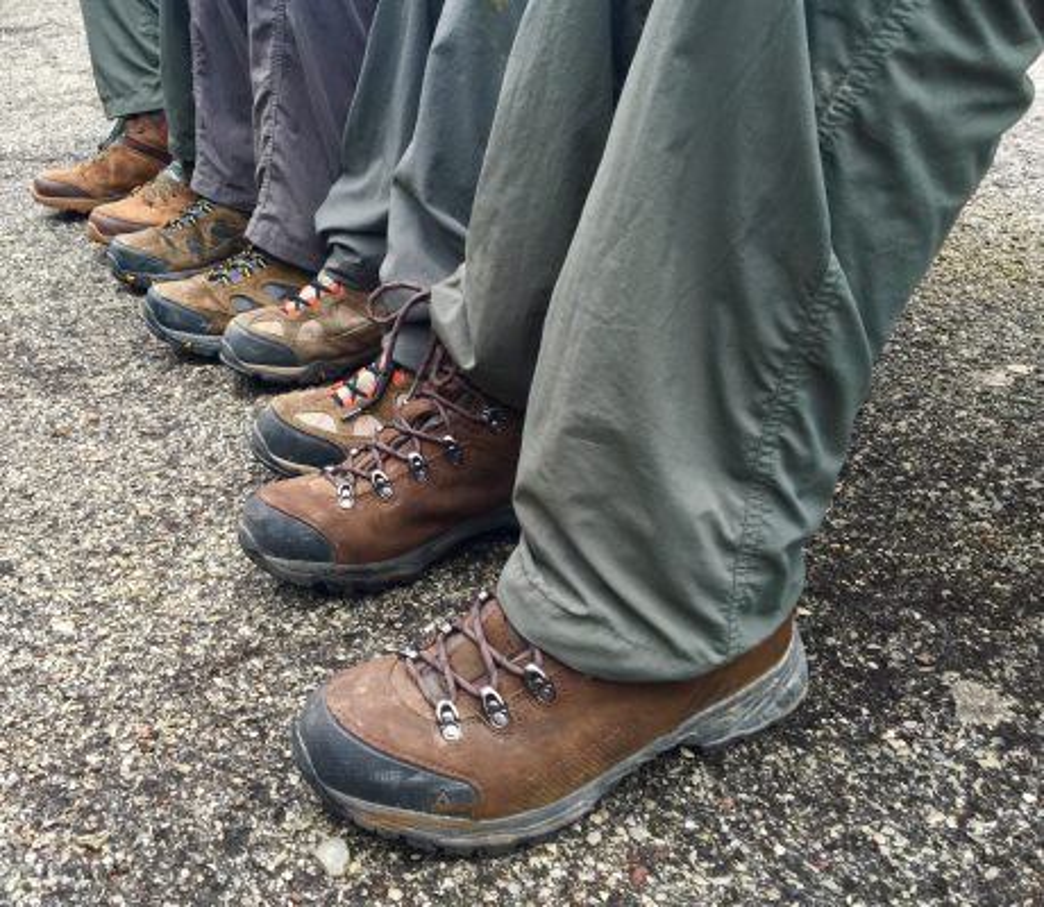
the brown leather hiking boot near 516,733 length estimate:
264 millimeters
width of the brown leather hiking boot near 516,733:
126 millimeters
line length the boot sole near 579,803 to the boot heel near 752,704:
115 millimeters
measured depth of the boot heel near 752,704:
907 millimeters
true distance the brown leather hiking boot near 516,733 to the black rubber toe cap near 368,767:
78 millimeters
